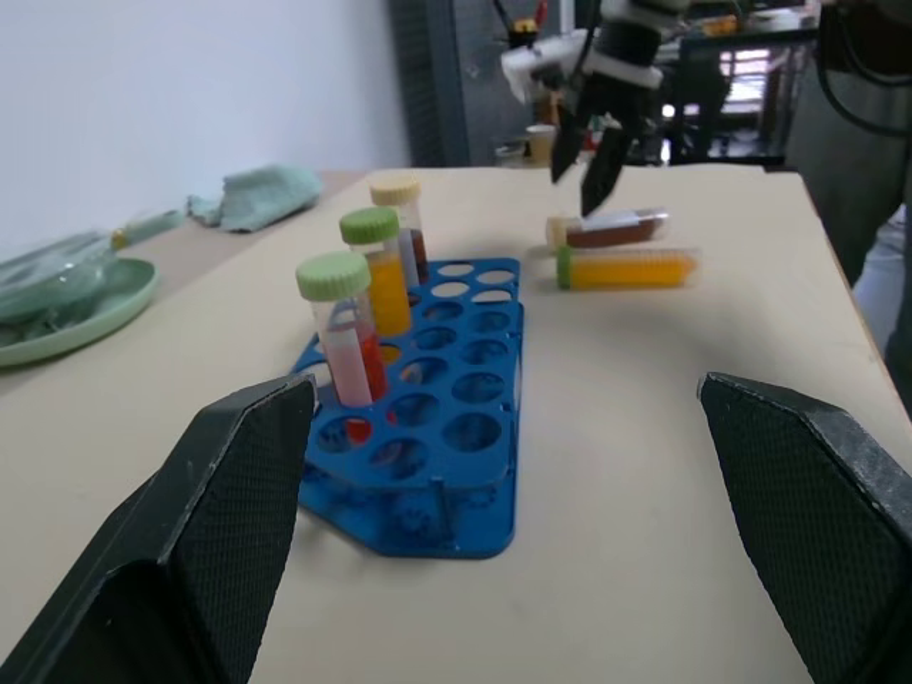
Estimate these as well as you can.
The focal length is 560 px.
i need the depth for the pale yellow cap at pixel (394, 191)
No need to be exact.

~15 in

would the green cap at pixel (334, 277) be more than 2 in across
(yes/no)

no

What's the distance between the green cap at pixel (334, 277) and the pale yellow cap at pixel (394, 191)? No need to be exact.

~6 in

